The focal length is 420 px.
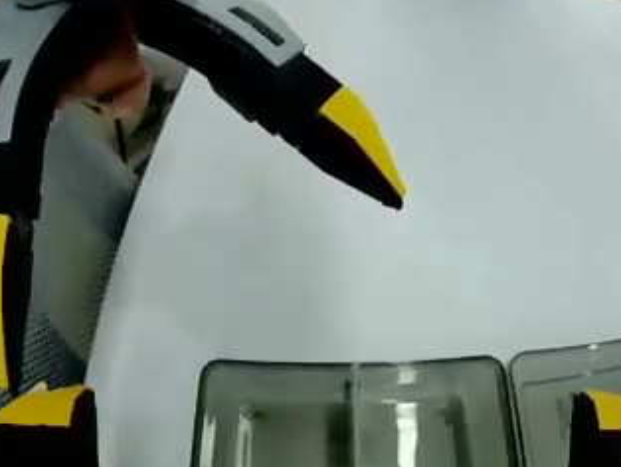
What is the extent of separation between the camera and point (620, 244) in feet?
0.739

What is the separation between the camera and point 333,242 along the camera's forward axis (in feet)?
0.785

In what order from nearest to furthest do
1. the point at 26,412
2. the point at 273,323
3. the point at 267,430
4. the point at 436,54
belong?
the point at 26,412 → the point at 267,430 → the point at 273,323 → the point at 436,54

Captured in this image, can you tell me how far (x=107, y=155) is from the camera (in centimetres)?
25.6

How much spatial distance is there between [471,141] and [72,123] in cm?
27.7

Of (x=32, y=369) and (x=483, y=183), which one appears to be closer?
(x=32, y=369)

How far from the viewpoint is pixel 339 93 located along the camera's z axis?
145mm

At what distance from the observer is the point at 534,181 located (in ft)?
0.859

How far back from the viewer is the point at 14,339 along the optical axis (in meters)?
0.091

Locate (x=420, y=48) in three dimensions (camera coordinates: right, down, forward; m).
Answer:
(0.106, -0.181, 0.372)

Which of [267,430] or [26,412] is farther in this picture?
[267,430]

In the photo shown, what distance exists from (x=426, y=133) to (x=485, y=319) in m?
0.149

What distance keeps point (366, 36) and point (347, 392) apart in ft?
1.126

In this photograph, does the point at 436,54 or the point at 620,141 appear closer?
the point at 620,141

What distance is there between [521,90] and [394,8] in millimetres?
193

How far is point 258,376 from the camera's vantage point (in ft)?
0.497

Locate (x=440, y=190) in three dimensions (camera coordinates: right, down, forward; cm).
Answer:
(8.3, -2.7, 25.9)

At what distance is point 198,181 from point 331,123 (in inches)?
6.11

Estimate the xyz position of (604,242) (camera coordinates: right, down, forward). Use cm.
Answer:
(19.3, 0.9, 22.7)

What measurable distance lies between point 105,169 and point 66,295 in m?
0.088

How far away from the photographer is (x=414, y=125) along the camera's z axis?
30.0cm

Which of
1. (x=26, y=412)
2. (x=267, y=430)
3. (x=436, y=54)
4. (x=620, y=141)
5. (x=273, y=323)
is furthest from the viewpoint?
(x=436, y=54)

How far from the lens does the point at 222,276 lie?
9.01 inches
